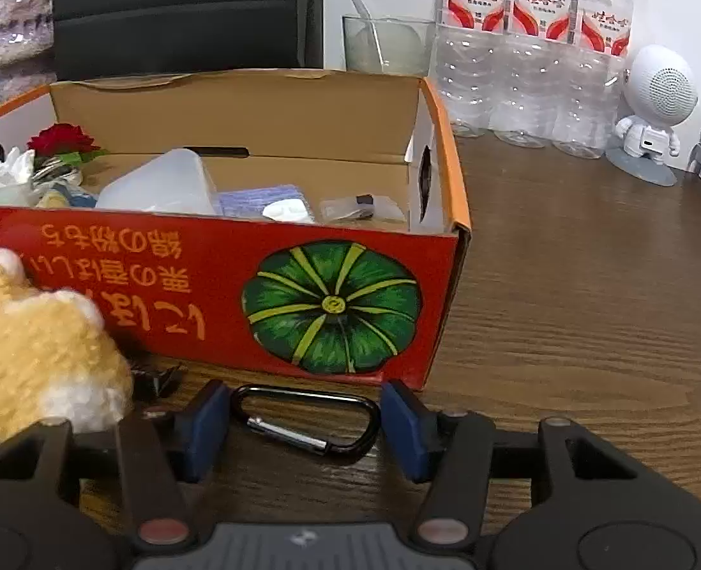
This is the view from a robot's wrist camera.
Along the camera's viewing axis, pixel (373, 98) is 32.5 cm out.
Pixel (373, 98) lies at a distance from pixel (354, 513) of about 27.9 cm.
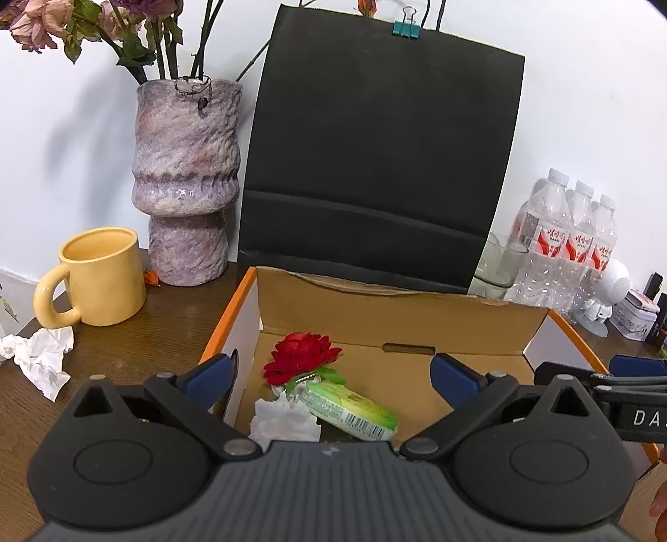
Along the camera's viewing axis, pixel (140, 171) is 26.9 cm out.
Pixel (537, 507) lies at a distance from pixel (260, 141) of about 30.8 cm.
